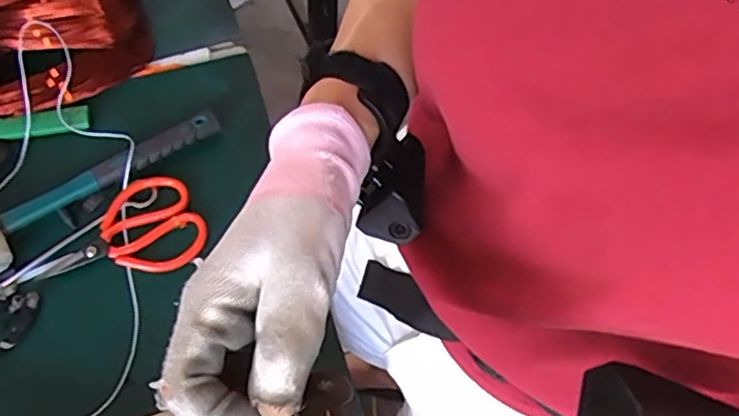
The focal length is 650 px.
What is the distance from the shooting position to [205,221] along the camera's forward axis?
2.038 feet

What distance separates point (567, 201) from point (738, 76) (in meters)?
0.06

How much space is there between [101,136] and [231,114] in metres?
0.14

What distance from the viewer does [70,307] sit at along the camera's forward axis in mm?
580

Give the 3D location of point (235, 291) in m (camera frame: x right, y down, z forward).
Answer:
(-0.054, 0.034, 0.254)

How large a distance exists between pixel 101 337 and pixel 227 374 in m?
0.42

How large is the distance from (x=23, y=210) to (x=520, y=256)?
0.50 metres

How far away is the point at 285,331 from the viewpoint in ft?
0.80

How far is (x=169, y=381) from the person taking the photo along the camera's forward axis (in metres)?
0.24

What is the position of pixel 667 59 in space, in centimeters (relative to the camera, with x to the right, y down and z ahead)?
(8.1, -4.1, 19.4)

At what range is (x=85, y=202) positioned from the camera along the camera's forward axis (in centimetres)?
60.9

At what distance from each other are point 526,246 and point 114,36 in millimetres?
558

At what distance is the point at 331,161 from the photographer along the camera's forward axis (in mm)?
285

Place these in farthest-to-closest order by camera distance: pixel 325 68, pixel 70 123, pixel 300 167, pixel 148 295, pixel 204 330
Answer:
pixel 70 123 > pixel 148 295 > pixel 325 68 > pixel 300 167 > pixel 204 330

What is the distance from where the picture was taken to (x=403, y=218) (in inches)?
13.75

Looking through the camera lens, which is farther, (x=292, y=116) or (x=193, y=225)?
(x=193, y=225)

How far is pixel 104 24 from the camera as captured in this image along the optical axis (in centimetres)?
65.9

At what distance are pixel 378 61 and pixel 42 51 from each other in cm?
44.8

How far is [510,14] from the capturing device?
0.23 metres

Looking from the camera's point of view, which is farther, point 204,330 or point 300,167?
point 300,167

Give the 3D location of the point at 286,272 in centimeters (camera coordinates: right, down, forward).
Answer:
(-3.3, 2.6, 25.2)

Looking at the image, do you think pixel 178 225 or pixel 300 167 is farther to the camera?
pixel 178 225

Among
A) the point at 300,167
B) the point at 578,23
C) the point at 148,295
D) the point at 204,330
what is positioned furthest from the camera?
the point at 148,295
